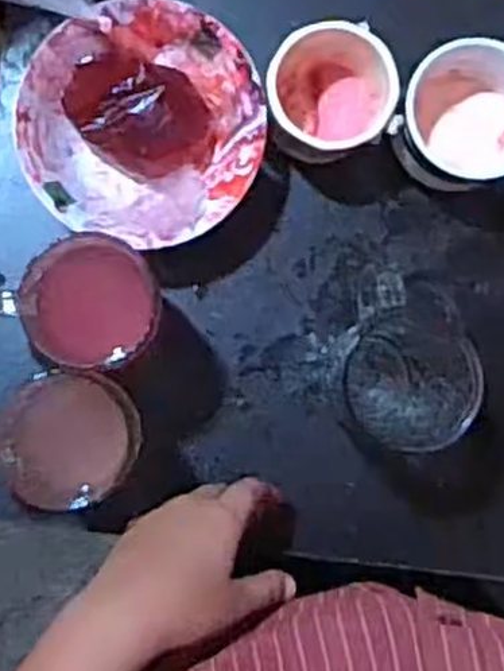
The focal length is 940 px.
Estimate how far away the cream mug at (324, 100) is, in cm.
59.4
